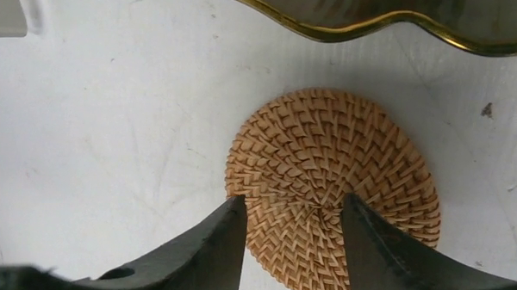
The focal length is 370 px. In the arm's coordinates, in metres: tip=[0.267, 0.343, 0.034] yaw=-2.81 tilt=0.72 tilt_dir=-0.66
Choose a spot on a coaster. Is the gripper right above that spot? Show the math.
Coaster: at (320, 148)
Where the gripper would land: (307, 191)
Error right in the picture ~ 0.005 m
Error up in the picture ~ 0.021 m
Picture right, in the arm's axes = (cos(yaw), sin(yaw)) = (cos(-2.81), sin(-2.81)) = (-0.946, -0.326)
Picture up, in the arm's axes = (-sin(yaw), cos(yaw)) = (0.326, -0.946)
Move = error right * picture right + error up * picture up = 0.005 * (-0.946, -0.326) + 0.021 * (0.326, -0.946) = (0.002, -0.021) m
Target = tip + move = (0.267, 0.343) + (0.002, -0.021) = (0.269, 0.322) m
Length of the move = sqrt(0.002**2 + (-0.021)**2) = 0.021 m
Lined up (within 0.02 m)? 0.021 >= 0.02, so no
